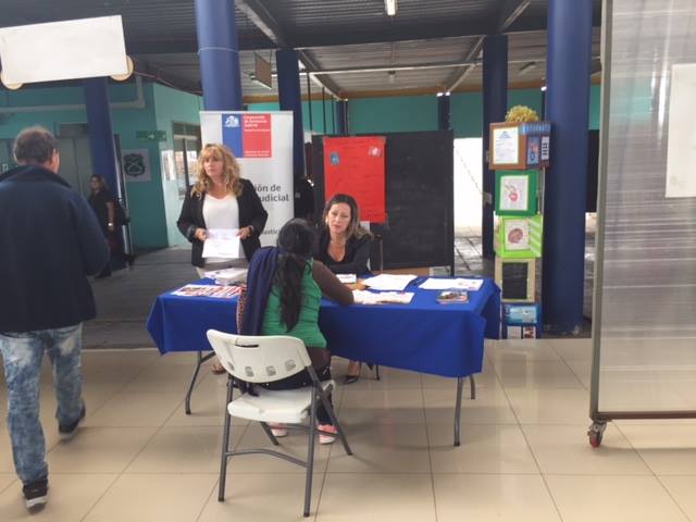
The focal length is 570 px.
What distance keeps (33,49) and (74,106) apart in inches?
240

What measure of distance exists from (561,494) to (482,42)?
7237 mm

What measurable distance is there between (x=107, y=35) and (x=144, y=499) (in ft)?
8.65

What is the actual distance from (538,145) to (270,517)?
303cm

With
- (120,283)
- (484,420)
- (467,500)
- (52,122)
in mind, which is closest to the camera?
(467,500)

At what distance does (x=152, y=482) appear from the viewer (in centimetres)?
257

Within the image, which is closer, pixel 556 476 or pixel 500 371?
pixel 556 476

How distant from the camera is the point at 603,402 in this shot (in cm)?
263

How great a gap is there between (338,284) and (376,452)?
2.79 ft

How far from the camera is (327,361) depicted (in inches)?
103

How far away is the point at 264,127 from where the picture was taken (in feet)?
13.4

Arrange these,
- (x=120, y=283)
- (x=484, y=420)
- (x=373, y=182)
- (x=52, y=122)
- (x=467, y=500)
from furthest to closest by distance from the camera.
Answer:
1. (x=52, y=122)
2. (x=120, y=283)
3. (x=373, y=182)
4. (x=484, y=420)
5. (x=467, y=500)

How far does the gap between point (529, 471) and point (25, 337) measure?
2.23 m

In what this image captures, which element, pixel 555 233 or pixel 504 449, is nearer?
pixel 504 449

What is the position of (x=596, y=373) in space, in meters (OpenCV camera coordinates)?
(1.13, 0.51, 2.59)

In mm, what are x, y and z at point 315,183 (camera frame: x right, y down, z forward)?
(-282, -683, 5027)

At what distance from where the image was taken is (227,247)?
347 centimetres

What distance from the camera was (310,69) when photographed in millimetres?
10570

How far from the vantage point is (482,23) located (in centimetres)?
735

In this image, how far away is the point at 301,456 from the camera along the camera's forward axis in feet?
9.01

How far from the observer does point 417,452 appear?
2736 mm

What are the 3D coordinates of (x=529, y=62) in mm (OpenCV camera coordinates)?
(3571, -3914, 11289)

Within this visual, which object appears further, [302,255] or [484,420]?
[484,420]
